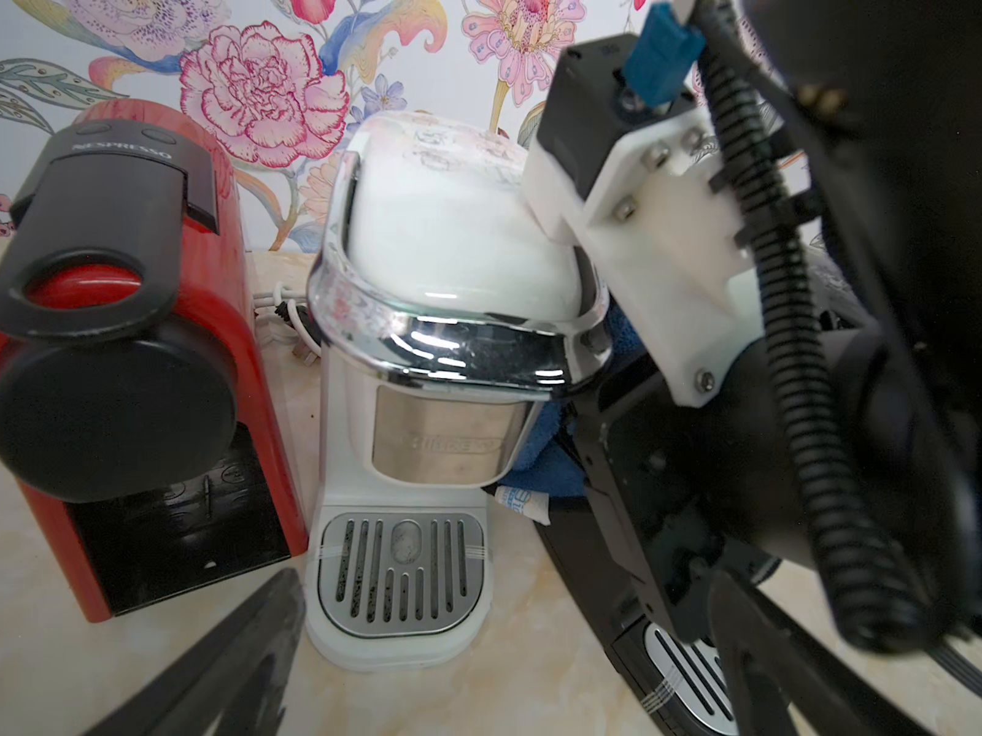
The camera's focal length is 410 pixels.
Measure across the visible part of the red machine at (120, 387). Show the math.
Real size ≈ 22.9 cm
Opposite edges: (68, 128), (163, 598)
Size in the image = √((163 − 68)² + (598 − 128)²) = 480 px
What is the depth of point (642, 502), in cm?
9.6
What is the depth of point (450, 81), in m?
0.493
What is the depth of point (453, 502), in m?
0.299
